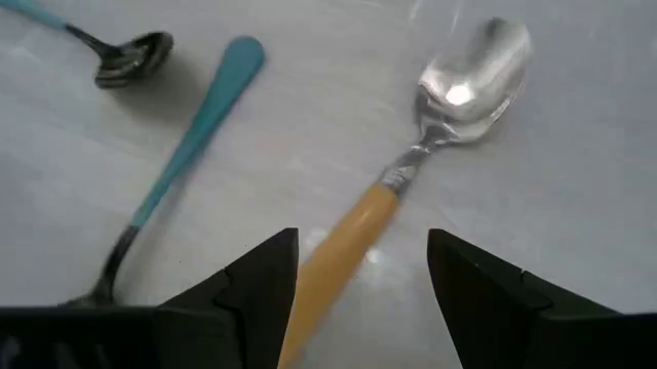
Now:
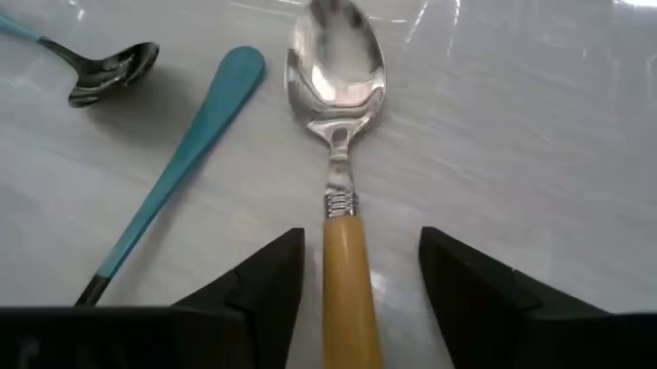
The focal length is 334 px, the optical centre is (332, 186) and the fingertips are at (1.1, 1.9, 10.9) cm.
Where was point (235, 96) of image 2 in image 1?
[235, 84]
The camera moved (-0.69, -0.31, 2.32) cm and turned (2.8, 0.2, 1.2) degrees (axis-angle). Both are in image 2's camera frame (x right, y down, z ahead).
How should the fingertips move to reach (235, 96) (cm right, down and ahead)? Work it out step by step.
Same point in image 1: (235, 84)
Lens distortion: small
With the camera's turn undone = (235, 84) rotated by (-2.8, -0.2, -1.2) degrees = (233, 104)
Shift in y = 104 - 96 = 8 px, too small to triangulate
Depth ≈ 13.5 cm
Right of the camera = (x - centre x) · depth / focal length = (235 - 332) · 13.5 / 334 = -3.9 cm
Down from the camera = (y - centre y) · depth / focal length = (96 - 186) · 13.5 / 334 = -3.6 cm
Offset = (right, down, depth) - fingertips = (-3.9, -3.6, 13.5) - (1.1, 1.9, 10.9) = (-5.0, -5.5, 2.6) cm
Would closing now pinch that exact spot? no
